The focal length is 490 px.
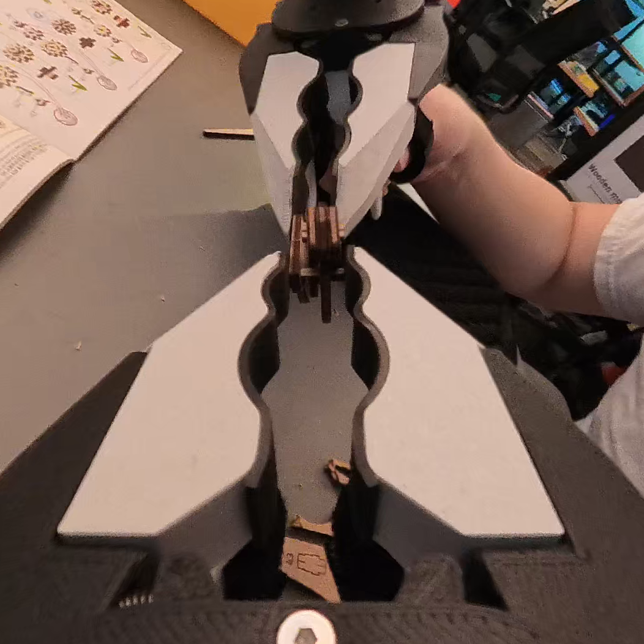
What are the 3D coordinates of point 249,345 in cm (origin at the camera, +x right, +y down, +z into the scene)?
(-1.4, 0.4, 9.7)

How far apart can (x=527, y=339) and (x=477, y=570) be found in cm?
103.3

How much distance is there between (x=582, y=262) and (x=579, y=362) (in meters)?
0.834

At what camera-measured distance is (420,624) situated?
0.053m

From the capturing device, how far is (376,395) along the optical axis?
0.282ft

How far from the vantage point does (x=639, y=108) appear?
679 millimetres

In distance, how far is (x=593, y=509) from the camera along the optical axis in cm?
6.8

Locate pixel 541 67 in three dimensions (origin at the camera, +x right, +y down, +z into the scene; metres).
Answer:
(1.093, -1.264, 2.374)

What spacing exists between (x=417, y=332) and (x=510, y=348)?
0.266 metres

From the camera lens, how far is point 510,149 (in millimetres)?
4116

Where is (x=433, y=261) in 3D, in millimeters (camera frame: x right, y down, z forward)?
(79, -44, 344)

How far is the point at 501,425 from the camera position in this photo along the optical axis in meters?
0.080

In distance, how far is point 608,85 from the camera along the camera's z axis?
4473 mm

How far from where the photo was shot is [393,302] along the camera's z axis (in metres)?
0.109

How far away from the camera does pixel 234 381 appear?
0.089 metres

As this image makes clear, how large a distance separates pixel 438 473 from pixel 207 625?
0.036 m
